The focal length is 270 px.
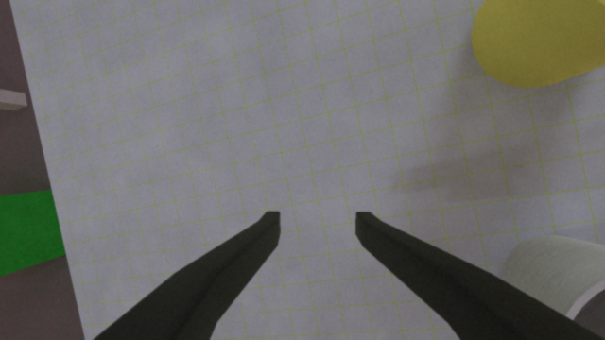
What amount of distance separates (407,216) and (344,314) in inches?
3.54

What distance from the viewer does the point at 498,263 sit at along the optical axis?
18.4 centimetres

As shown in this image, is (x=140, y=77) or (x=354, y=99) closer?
(x=354, y=99)

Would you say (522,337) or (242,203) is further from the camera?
(242,203)

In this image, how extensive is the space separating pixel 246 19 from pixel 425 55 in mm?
137

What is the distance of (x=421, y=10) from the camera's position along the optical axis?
18.5 cm

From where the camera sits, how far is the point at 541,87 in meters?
0.172

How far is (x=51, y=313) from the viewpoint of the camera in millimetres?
1576

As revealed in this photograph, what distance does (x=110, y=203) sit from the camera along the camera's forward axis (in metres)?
0.259

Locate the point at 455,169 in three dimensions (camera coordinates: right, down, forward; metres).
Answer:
(0.104, 0.000, 0.187)

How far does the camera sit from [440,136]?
0.187 meters

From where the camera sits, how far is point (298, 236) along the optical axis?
21.6 cm

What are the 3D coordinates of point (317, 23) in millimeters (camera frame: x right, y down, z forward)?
(11, -108, 202)

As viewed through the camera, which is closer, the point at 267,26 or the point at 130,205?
the point at 267,26

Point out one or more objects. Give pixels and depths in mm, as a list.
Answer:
- cup (561, 277): 126 mm

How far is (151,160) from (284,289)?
161 millimetres

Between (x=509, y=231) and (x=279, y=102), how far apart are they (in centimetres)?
18.3

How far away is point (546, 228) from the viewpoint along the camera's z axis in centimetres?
17.6
